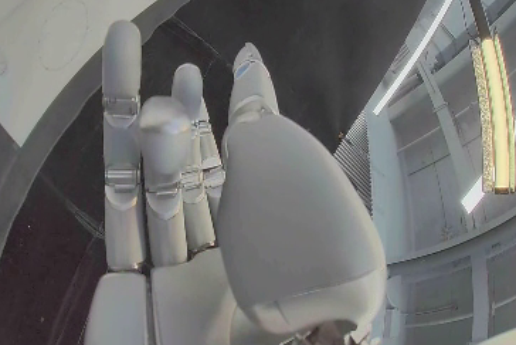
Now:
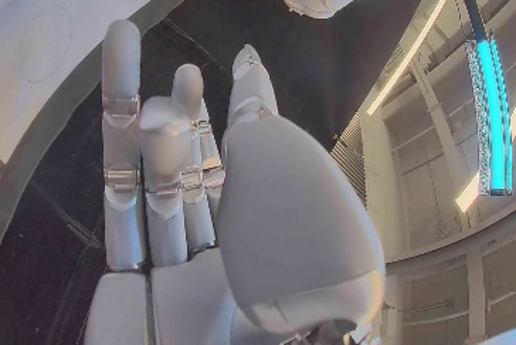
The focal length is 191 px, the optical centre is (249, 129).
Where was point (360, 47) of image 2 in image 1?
[366, 46]
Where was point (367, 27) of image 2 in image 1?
[373, 26]
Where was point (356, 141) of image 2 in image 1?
[362, 140]
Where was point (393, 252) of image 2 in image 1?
[398, 252]
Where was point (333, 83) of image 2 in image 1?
[339, 81]
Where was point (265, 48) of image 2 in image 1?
[269, 47]
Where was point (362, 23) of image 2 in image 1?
[367, 22]
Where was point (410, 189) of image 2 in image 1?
[416, 190]
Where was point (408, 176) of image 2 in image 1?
[414, 177]
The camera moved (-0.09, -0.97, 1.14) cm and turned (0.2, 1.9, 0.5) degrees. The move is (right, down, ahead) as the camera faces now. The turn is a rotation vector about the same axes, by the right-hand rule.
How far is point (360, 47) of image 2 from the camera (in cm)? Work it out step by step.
Match in image 1: (366, 46)
Lens distortion: too large to triangulate
Depth by eye ~ 102.8 cm
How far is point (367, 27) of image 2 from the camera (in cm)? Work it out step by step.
Match in image 1: (373, 26)
Lens distortion: too large to triangulate
Depth by eye ~ 97.0 cm
